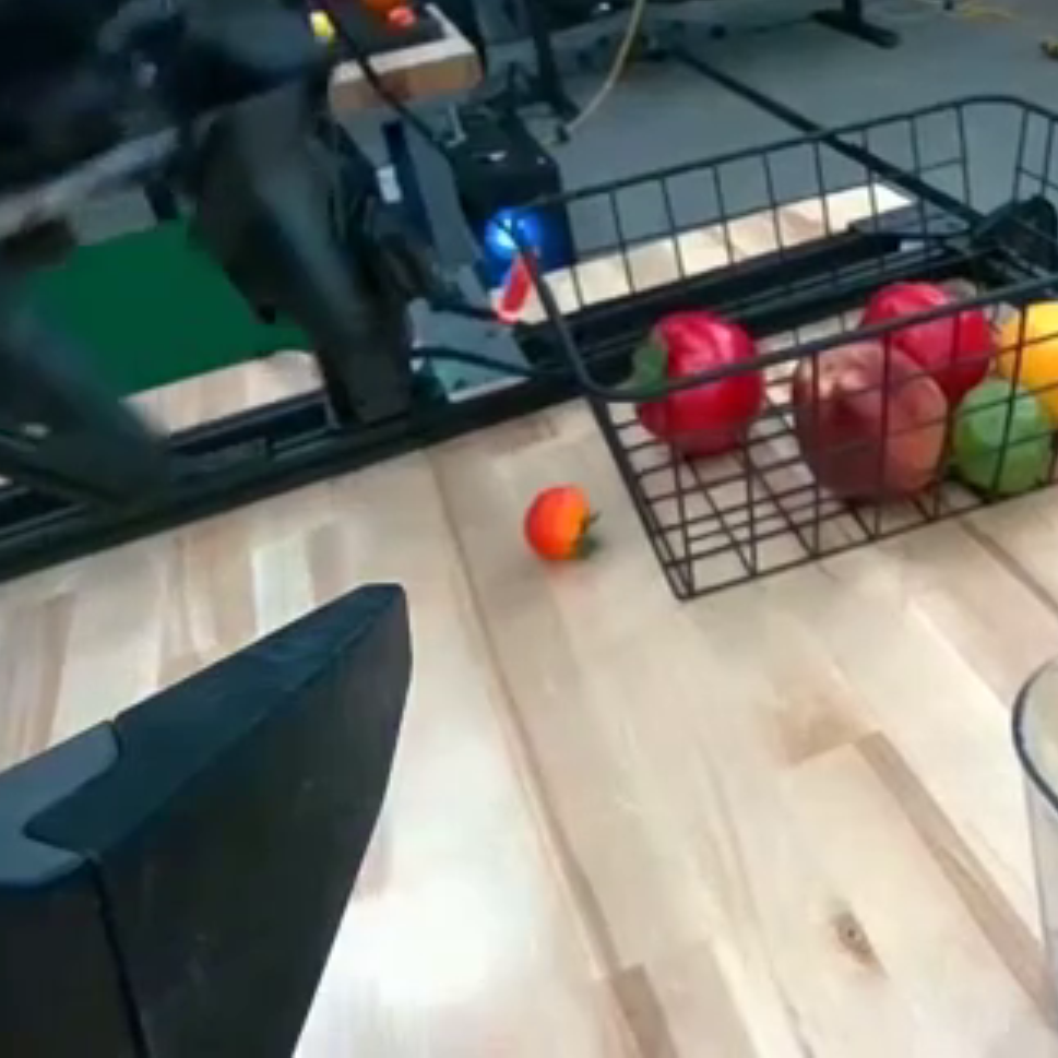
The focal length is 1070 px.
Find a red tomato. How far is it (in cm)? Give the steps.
Position in the image: (699, 417)
Opposite edges: (662, 438), (736, 326)
Size in pixels = sqrt((736 - 662)^2 + (438 - 326)^2) = 134 px
True size: about 6.6 cm
Distance from the camera = focal length * true size / size in pixels = 1070 * 6.6 / 134 = 52.7 cm
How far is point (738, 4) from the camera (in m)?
4.534
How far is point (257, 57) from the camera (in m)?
0.309
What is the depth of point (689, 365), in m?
0.517
